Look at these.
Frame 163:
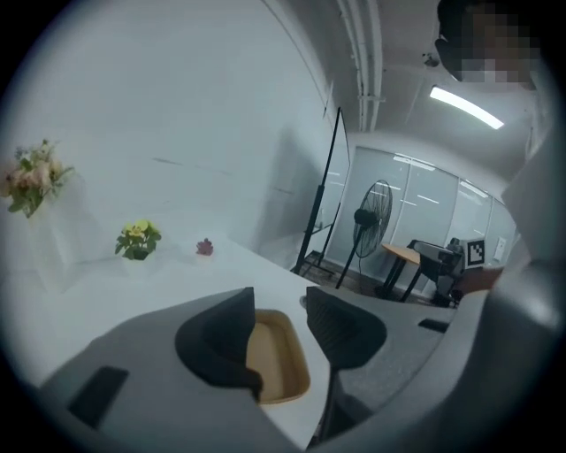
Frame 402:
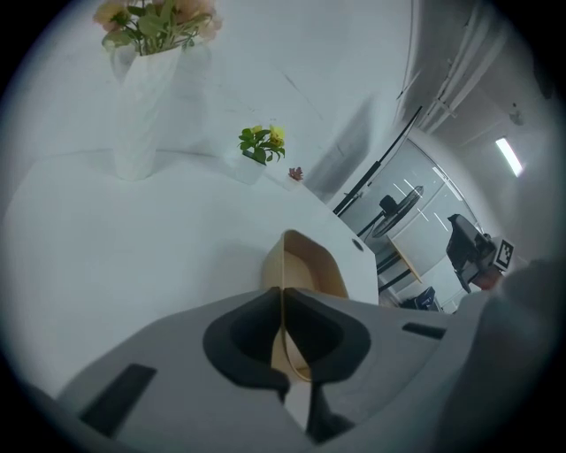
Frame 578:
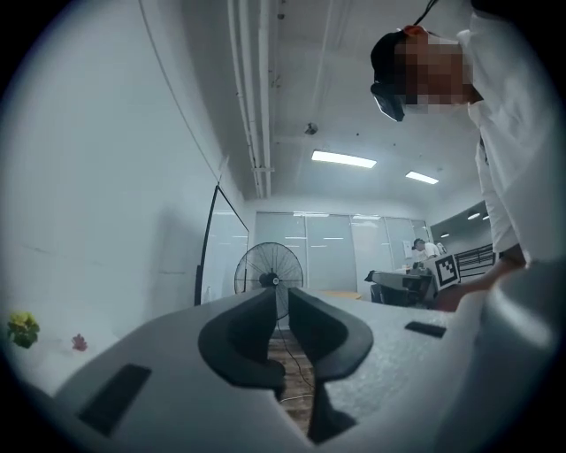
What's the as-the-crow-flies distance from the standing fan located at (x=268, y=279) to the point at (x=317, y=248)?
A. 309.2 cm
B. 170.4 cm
B

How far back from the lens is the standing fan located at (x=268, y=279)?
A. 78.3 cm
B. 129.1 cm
B

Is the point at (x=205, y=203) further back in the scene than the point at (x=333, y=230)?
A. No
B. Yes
A

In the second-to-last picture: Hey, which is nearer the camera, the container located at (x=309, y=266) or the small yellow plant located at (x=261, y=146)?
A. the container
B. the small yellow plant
A

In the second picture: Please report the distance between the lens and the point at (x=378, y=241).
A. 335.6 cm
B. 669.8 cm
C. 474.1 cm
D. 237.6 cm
D

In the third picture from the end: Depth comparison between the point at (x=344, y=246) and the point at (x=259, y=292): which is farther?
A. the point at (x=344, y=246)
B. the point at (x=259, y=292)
A

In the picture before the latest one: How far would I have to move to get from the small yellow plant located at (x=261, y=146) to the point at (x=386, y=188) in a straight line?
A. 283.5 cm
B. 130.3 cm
A

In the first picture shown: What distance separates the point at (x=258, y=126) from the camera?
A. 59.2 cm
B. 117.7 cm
A

